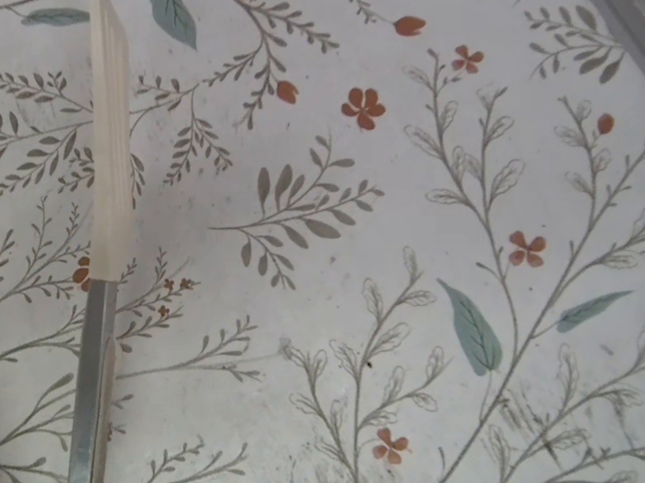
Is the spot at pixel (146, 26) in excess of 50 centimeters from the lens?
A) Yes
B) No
B) No
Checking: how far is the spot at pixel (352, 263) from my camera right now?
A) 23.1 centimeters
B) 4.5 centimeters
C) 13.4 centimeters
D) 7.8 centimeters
A) 23.1 centimeters
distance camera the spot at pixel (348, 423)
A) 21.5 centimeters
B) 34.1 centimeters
A) 21.5 centimeters
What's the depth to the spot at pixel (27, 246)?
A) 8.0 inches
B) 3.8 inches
A) 8.0 inches
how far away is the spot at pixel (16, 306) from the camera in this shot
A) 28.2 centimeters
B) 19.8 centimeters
B) 19.8 centimeters
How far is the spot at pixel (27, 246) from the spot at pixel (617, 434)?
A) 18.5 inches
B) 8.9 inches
B) 8.9 inches
